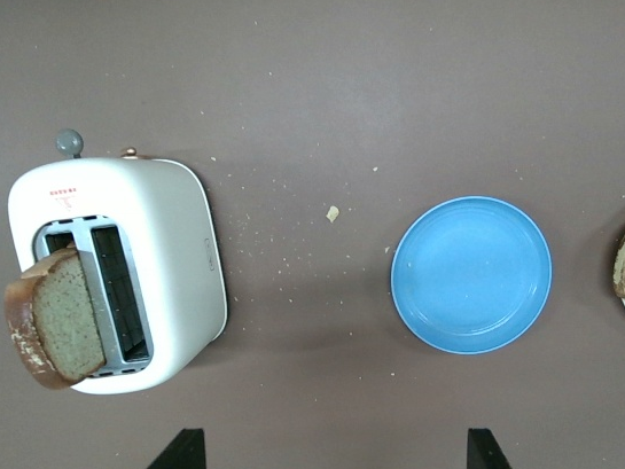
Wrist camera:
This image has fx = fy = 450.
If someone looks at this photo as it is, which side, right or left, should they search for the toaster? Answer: left
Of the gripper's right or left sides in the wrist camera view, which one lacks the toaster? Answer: right
